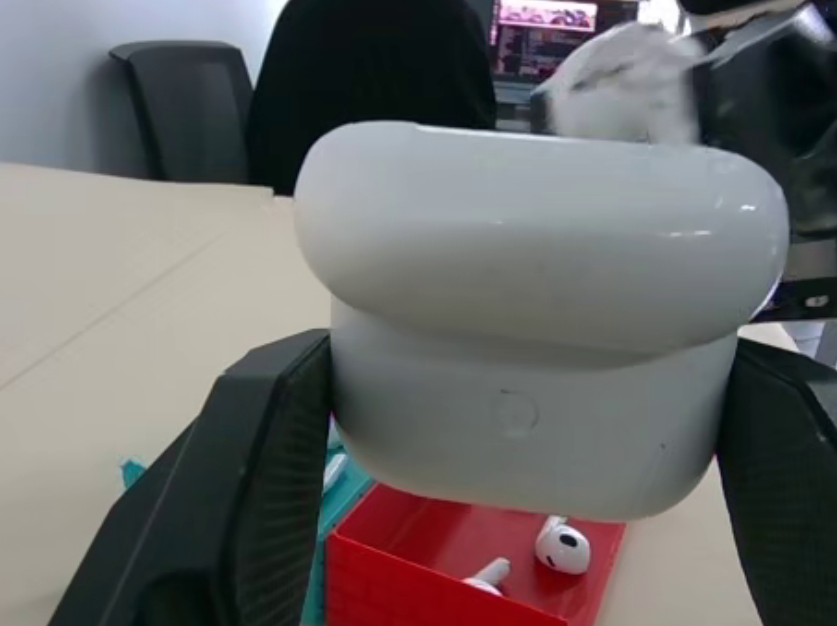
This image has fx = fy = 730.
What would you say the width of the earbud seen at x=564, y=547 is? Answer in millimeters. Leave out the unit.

21

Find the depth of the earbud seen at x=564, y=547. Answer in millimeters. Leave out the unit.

273

